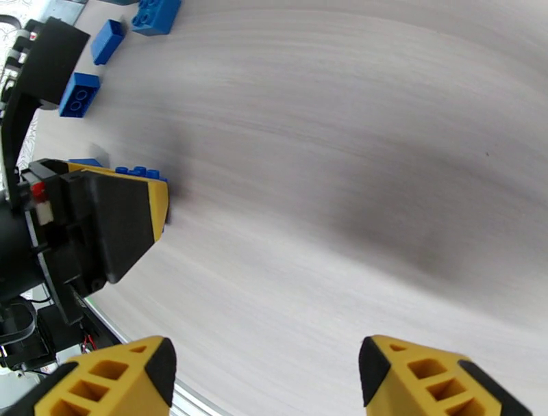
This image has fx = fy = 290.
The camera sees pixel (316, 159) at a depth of 14.3 centimeters.
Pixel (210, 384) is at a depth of 20.3 centimeters.
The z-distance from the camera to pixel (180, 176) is 18.6 centimeters.
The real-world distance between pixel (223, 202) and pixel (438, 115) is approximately 12.9 centimeters.
